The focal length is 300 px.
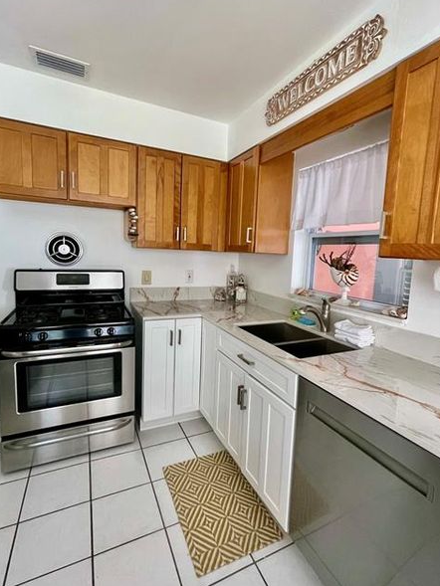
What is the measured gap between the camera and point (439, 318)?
1320 mm

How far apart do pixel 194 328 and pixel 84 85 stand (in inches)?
74.3

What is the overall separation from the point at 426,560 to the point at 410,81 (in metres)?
1.60

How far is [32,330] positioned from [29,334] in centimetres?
3

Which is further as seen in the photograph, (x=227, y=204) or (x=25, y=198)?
(x=227, y=204)

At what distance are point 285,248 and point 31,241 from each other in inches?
77.3

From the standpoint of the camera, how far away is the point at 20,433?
187cm

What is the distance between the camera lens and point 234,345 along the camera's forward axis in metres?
1.85

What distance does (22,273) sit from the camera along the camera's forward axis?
221 centimetres

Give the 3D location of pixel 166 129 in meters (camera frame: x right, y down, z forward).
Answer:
(-0.42, -1.30, 2.34)

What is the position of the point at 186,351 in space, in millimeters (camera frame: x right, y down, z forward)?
(-249, 444, 2283)

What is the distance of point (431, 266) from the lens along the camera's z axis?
1345 mm

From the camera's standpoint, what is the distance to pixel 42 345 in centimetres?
183

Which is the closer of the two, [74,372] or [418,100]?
[418,100]

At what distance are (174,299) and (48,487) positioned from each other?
157cm

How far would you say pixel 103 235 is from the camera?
2.50 m

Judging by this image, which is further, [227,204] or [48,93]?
[227,204]

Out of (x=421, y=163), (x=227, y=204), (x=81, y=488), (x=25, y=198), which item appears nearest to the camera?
(x=421, y=163)

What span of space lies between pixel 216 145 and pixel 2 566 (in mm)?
2895

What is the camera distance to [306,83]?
5.36 ft

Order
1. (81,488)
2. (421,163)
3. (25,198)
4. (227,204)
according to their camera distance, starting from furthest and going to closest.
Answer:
(227,204), (25,198), (81,488), (421,163)

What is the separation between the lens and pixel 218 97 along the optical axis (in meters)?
2.12

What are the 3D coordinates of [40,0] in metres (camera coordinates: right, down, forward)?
(-0.83, -1.36, 1.37)
